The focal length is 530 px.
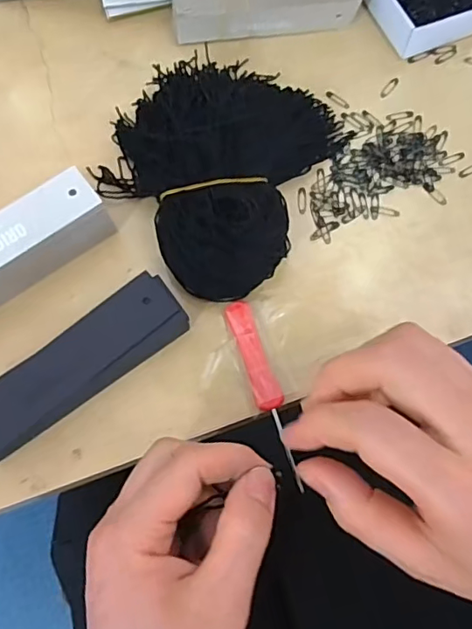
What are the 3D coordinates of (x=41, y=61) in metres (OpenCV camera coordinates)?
(-0.139, -0.181, 0.381)

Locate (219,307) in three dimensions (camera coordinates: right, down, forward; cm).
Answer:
(-0.9, -0.4, 31.8)

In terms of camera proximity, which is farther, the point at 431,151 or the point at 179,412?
the point at 431,151

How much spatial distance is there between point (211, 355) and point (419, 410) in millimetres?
140

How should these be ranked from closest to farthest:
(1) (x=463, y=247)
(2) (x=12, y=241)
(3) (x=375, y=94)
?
(2) (x=12, y=241) → (1) (x=463, y=247) → (3) (x=375, y=94)

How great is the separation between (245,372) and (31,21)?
0.310 m

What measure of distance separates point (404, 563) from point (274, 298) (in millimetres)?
161

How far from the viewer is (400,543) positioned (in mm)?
211

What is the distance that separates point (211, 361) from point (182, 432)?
0.043 metres

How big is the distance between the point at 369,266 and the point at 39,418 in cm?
21.0

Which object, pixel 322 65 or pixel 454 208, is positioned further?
pixel 322 65

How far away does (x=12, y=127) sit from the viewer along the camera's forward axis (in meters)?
0.364

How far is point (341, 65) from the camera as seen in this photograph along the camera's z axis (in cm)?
38.5

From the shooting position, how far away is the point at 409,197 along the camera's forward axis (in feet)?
1.131

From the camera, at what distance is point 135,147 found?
0.344 metres

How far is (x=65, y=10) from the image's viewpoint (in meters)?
0.395

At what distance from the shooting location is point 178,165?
0.320m

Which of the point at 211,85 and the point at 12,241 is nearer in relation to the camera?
the point at 12,241

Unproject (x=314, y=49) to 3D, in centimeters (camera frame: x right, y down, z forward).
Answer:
(5.8, -19.5, 38.9)

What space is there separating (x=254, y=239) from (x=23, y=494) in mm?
186

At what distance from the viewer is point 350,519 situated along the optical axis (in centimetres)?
21.7

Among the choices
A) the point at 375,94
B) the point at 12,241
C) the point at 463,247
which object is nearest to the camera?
the point at 12,241

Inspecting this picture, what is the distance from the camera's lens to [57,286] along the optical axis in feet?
1.067
